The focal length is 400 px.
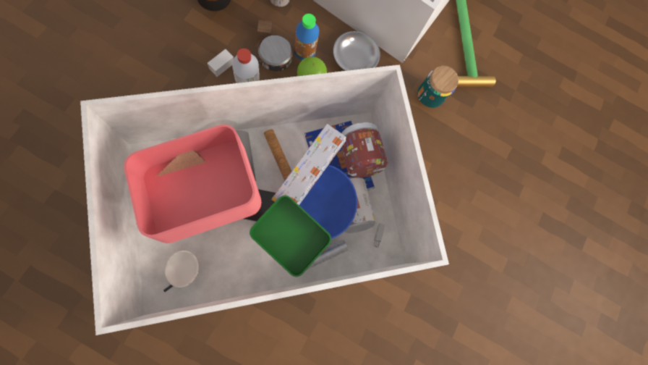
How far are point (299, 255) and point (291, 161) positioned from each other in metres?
0.262

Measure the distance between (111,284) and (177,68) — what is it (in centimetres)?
53.6

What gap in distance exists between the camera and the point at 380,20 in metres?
0.975

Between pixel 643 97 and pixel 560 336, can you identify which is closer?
pixel 560 336

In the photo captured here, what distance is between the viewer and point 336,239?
92.6 centimetres

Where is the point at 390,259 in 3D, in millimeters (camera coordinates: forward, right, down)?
(931, 154, 180)

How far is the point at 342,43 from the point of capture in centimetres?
103.3

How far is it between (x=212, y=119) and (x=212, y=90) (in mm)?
133

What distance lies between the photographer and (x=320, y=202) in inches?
34.33

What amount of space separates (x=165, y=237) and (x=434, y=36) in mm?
856

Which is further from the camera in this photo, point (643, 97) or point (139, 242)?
point (643, 97)

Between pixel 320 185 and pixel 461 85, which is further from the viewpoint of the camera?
pixel 461 85

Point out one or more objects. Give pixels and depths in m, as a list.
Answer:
- jar (437, 86): 0.945 m
- tray (290, 235): 0.781 m
- bin (192, 185): 0.751 m
- bottle (245, 66): 0.880 m

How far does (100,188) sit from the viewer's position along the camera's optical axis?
2.334 feet

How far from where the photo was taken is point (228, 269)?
0.882 meters

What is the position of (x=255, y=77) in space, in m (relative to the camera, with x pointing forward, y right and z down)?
(0.925, -0.159, -0.242)

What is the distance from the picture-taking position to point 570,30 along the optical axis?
3.766 ft

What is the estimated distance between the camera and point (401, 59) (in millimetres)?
1047
